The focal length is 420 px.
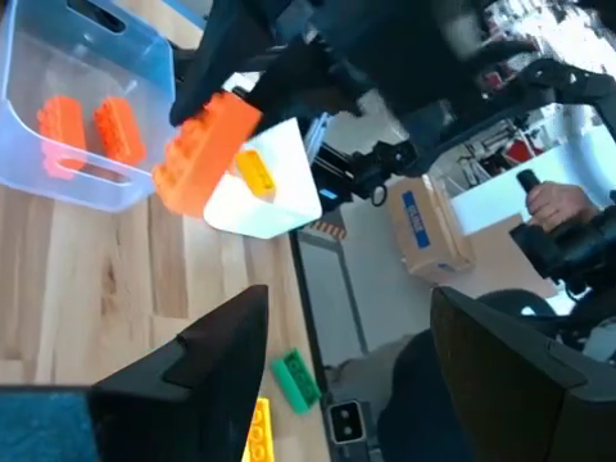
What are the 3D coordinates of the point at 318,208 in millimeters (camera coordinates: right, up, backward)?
(15, 29, -544)

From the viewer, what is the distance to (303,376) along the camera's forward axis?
0.473 meters

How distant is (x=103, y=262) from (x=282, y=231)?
23.3cm

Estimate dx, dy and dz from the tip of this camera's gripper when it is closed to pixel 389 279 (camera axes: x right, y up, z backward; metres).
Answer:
(0.523, -0.296, -2.608)

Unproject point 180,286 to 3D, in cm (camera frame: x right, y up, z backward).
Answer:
(-12.9, -5.7, -42.5)

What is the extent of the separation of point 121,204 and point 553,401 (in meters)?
0.399

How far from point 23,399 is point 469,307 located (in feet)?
0.268

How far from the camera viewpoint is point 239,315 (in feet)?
0.279

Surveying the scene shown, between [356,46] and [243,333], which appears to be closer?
[243,333]

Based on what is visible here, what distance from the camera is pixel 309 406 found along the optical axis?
1.522 feet

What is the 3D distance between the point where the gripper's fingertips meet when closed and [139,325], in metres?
0.317

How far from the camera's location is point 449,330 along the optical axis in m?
0.095

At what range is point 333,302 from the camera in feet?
6.803

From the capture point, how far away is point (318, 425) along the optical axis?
19.26 inches

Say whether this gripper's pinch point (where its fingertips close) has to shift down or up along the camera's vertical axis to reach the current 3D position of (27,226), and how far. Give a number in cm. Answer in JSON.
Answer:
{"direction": "up", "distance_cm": 2.4}

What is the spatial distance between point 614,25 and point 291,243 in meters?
0.478

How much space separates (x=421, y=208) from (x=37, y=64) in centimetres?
294.4

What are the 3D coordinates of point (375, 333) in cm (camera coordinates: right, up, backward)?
(37.0, -55.9, -226.4)

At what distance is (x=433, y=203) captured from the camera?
3.088 meters

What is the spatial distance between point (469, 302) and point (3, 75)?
37.4cm

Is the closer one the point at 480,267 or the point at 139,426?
the point at 139,426

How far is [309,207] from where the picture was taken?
1.802 feet

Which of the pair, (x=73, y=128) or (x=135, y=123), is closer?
(x=73, y=128)

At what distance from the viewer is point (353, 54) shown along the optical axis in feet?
0.638

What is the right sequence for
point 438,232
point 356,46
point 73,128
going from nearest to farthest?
1. point 356,46
2. point 73,128
3. point 438,232

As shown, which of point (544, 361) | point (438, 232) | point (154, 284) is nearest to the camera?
point (544, 361)

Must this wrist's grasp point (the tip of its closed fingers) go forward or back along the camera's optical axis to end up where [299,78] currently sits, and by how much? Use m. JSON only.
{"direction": "forward", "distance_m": 0.099}
